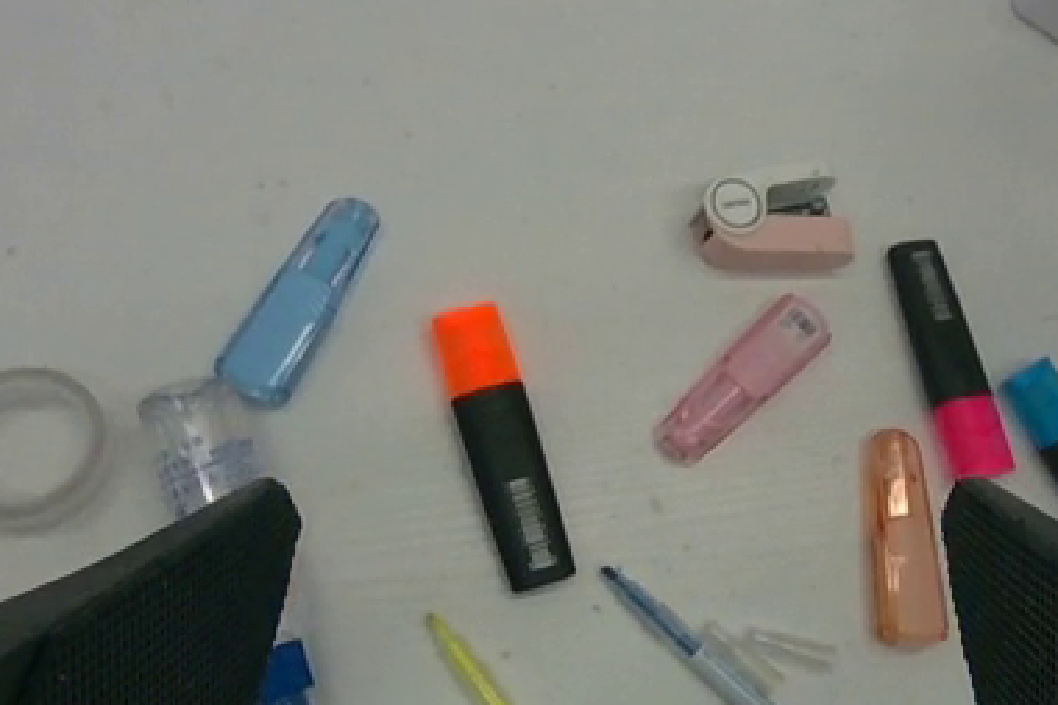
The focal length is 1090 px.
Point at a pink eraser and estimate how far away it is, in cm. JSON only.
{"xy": [741, 377], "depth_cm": 42.1}
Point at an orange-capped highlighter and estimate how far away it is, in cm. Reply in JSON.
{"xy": [499, 444], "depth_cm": 38.6}
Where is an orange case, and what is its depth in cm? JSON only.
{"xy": [900, 536], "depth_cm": 41.9}
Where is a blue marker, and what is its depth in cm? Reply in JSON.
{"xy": [285, 703], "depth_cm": 33.6}
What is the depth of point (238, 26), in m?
0.42
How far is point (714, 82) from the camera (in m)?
0.48
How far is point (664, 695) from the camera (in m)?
0.39
